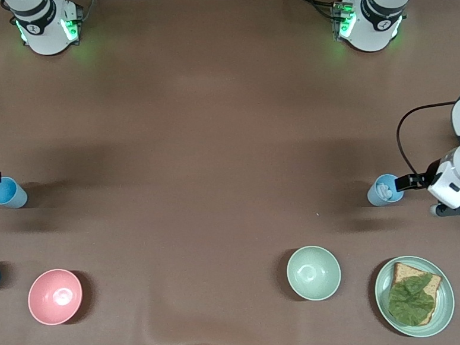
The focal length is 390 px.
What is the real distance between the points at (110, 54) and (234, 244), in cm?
73.4
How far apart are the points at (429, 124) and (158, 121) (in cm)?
81.0
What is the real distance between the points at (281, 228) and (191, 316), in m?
0.330
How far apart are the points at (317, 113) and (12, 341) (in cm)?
104.2
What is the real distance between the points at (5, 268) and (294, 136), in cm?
88.2
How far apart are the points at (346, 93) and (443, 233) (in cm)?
48.1
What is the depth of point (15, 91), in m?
1.235
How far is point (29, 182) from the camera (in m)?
1.135
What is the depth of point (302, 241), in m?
1.051
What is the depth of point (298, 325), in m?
0.977
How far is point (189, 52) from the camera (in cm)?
125.7
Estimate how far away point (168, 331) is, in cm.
97.6
